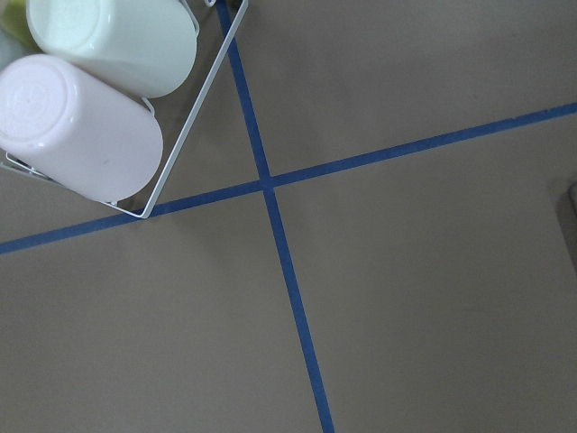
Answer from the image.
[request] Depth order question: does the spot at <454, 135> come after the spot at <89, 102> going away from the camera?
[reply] Yes.
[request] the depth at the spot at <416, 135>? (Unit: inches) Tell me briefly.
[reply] Maybe 15 in.
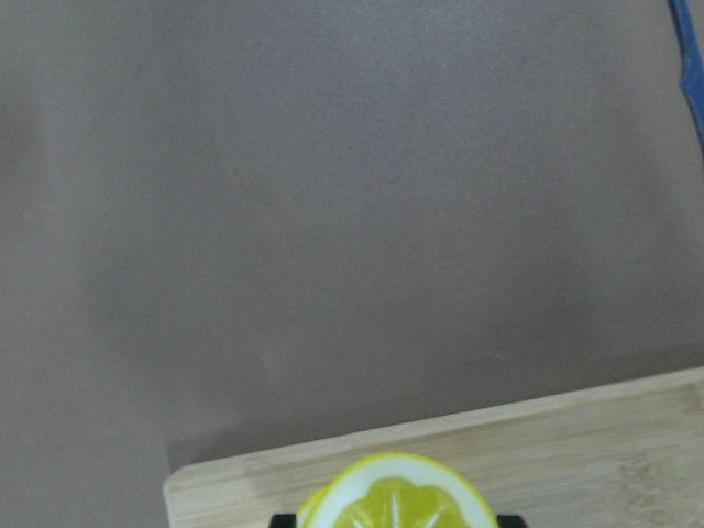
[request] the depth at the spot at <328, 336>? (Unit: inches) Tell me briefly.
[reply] Maybe 8 in.
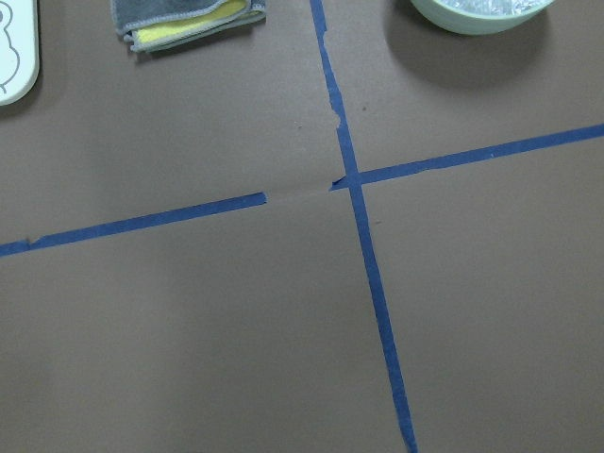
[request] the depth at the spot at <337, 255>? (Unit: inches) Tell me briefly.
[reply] Maybe 13 in.
